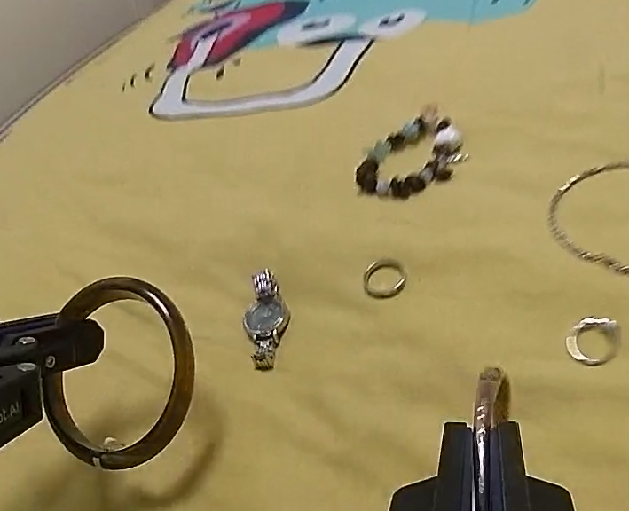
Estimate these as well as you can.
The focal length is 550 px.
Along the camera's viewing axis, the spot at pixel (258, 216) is 0.327 meters out.
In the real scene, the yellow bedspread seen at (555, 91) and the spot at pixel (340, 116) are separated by 0.151 meters, point to point.
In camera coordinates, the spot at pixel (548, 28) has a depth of 0.423 meters.
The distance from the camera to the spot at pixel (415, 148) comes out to 0.326 meters.
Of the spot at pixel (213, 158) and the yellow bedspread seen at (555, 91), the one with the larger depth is the spot at pixel (213, 158).
